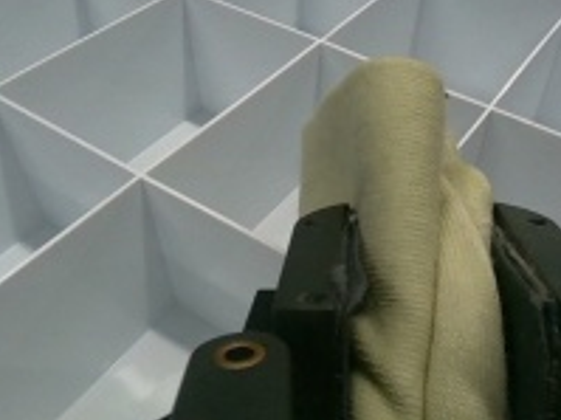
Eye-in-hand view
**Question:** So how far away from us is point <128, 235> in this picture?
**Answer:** 16.6 cm

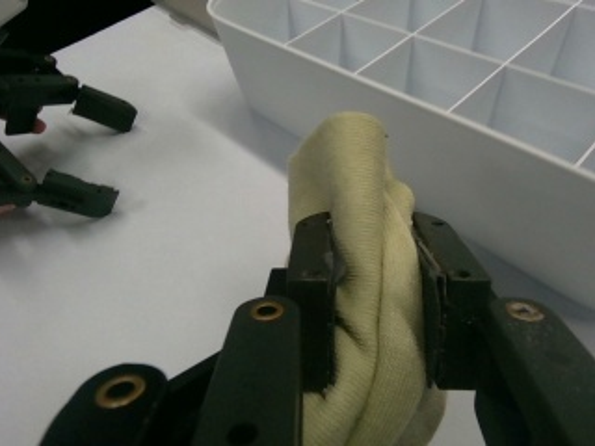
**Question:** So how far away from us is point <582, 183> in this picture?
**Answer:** 12.4 cm

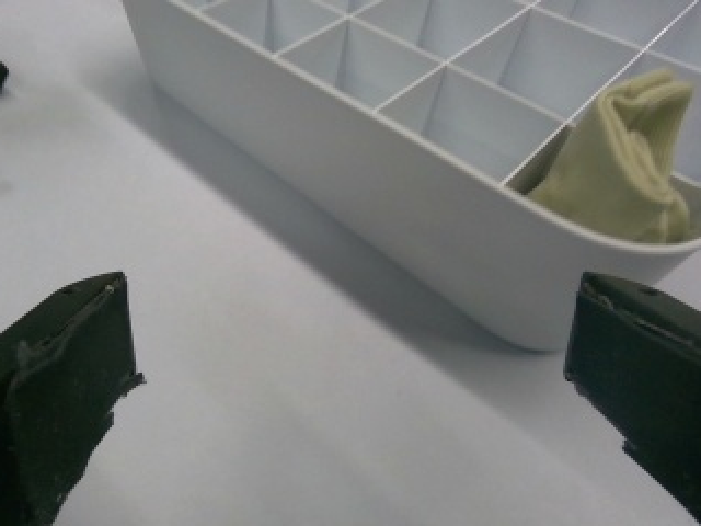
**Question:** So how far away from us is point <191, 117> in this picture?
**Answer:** 28.0 cm

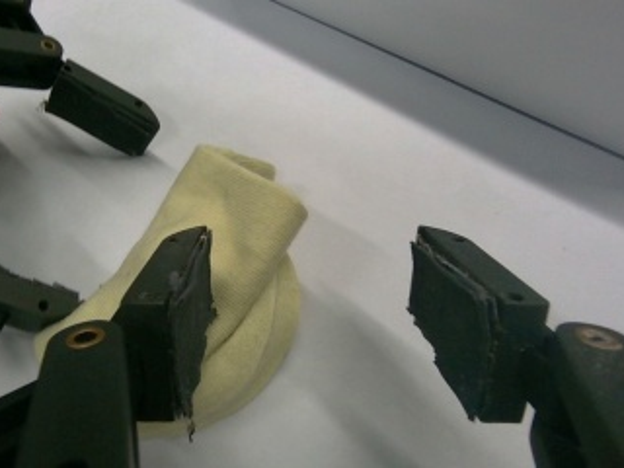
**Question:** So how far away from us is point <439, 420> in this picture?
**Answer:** 11.8 cm

